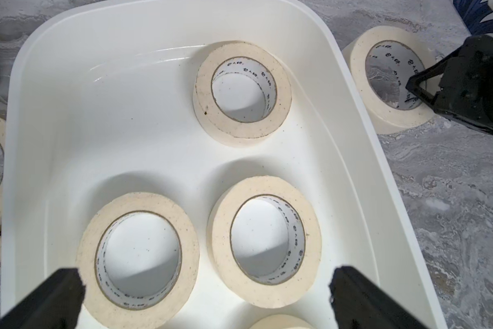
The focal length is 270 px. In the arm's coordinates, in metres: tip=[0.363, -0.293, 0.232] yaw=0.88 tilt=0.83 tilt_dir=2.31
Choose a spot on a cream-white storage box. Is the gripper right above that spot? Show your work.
Cream-white storage box: at (24, 120)
Going straight down, the gripper lands at: (178, 253)
Gap right in the picture ≈ -0.139 m
Gap up in the picture ≈ 0.105 m
Picture right, in the arm's axes = (cos(yaw), sin(yaw)) = (cos(0.88), sin(0.88)) = (0.637, 0.771)
Picture up, in the arm's axes = (-sin(yaw), cos(yaw)) = (-0.771, 0.637)
Move = gap right × picture right + gap up × picture up = -0.139 × (0.637, 0.771) + 0.105 × (-0.771, 0.637) = (-0.169, -0.040) m
New position = tip + move = (0.363, -0.293) + (-0.169, -0.040) = (0.194, -0.333) m
Length of the move = √((-0.169)² + (-0.040)²) = 0.174 m
Lined up (within 0.02 m)? 0.174 ≥ 0.02, so no
